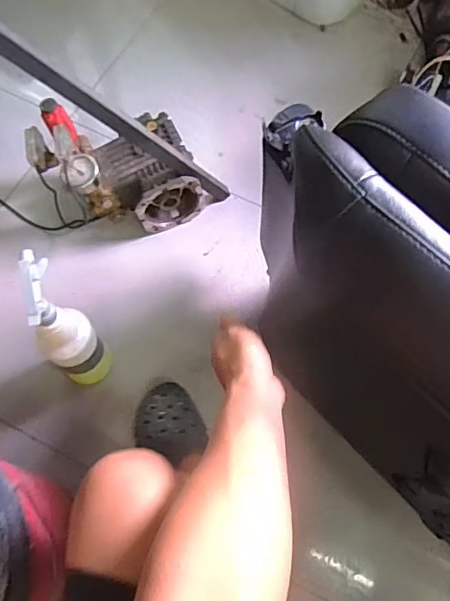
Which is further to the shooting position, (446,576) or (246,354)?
(446,576)

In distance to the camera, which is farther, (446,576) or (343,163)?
(446,576)

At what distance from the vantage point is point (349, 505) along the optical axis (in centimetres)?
85.0

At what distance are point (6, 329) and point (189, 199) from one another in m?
0.456

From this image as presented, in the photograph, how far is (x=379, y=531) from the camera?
0.832m

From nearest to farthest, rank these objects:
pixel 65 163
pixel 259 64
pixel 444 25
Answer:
pixel 65 163, pixel 444 25, pixel 259 64

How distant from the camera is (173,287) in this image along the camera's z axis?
101.6cm

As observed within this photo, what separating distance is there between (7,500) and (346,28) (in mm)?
1217

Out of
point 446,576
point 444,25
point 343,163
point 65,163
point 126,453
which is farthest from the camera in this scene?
point 444,25

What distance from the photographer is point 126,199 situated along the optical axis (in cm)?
102.3

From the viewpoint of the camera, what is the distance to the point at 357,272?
49.1 centimetres

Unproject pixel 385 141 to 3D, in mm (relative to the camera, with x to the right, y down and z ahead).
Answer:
(168, -165, 541)

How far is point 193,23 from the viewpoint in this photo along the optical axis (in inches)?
53.76

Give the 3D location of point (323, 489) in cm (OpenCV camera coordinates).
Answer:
(16.9, 32.7, 85.7)

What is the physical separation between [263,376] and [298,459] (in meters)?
0.439

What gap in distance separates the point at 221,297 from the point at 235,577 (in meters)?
0.714

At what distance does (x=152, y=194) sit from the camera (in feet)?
3.147

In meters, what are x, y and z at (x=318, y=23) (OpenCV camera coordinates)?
(0.226, -0.660, 1.263)

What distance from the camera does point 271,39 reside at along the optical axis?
1301 mm

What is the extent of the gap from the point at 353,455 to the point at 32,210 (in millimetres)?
809

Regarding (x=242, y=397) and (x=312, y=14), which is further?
(x=312, y=14)

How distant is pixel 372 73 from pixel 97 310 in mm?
814

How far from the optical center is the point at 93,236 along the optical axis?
1061 millimetres
